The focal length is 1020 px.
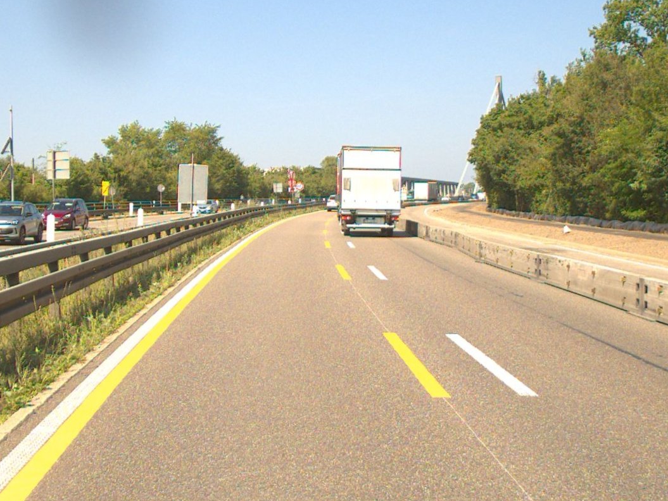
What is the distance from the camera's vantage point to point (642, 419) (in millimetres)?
7348

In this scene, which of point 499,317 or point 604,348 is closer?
point 604,348

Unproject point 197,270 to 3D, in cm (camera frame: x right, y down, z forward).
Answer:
(-283, 38, 2107)

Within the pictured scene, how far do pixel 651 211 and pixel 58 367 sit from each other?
4346cm

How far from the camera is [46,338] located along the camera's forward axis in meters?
10.5

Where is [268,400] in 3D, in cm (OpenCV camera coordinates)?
(-50, 109, 784)

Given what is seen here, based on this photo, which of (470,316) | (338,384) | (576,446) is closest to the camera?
(576,446)

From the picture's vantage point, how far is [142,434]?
6634 millimetres

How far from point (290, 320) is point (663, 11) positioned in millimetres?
70241

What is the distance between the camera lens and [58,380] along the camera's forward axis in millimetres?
8428

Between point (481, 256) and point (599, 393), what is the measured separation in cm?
1797

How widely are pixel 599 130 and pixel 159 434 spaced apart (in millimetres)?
48618

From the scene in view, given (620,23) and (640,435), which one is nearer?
(640,435)

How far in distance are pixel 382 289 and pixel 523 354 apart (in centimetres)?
696

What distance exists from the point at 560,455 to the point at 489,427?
768 mm

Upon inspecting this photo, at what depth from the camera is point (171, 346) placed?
10.4m

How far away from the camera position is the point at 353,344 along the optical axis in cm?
1088

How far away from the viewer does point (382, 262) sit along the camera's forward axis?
24279mm

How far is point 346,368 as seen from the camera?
9393 mm

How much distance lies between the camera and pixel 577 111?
2235 inches

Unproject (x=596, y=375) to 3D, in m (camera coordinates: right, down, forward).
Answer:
(2.29, 1.04, 9.15)

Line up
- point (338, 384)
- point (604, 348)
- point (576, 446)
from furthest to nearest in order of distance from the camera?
1. point (604, 348)
2. point (338, 384)
3. point (576, 446)

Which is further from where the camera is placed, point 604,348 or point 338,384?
point 604,348
